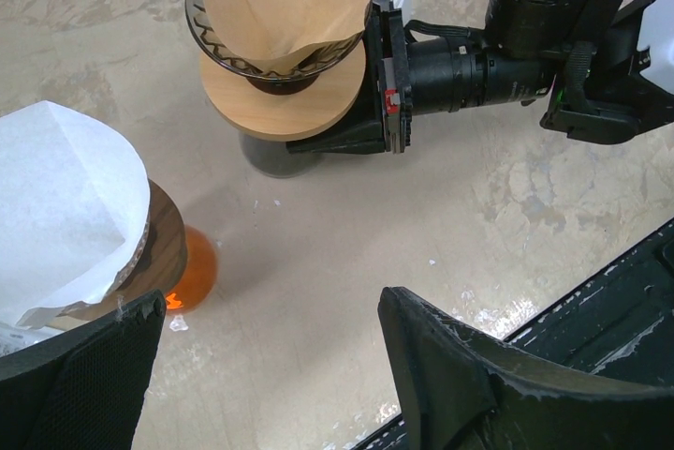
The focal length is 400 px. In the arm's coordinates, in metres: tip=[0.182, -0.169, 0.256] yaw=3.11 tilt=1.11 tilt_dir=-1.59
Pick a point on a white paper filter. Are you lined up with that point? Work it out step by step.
White paper filter: at (31, 215)
Spot straight below the gripper: (295, 325)
Offset right in the picture: about -0.139 m
Offset up in the picture: about 0.049 m
Picture right, in the arm's axes = (cos(yaw), sin(yaw)) = (cos(3.11), sin(3.11)) = (-1.000, 0.032)
Picture up, in the arm's axes = (-sin(yaw), cos(yaw)) = (-0.032, -1.000)
Move = offset right * picture right + offset up * picture up = -0.139 * (-1.000, 0.032) + 0.049 * (-0.032, -1.000) = (0.137, -0.053) m
Goal = tip + move = (0.182, -0.169) + (0.137, -0.053) = (0.319, -0.222) m
Length of the move = sqrt(0.137^2 + (-0.053)^2) = 0.147 m
Lined up (within 0.02 m)? 0.147 >= 0.02, so no
